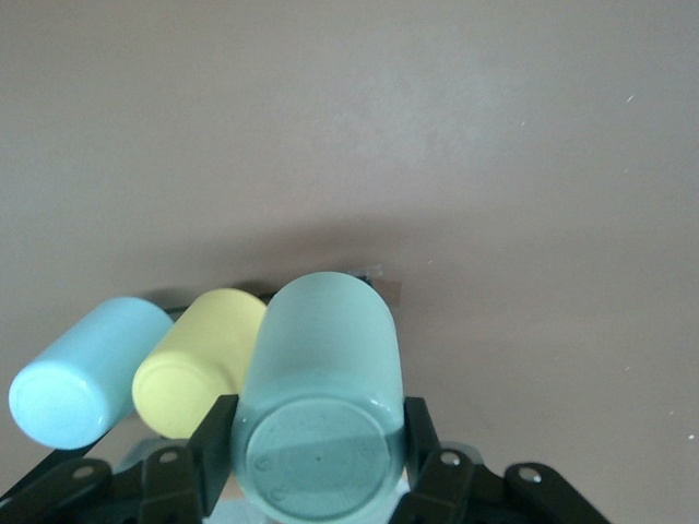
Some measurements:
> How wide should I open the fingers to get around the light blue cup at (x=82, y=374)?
6.4 centimeters.
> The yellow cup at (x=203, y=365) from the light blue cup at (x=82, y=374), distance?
7.6 centimeters.
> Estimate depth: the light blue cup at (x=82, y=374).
24.2 centimeters.
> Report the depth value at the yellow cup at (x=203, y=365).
23.1 centimeters.
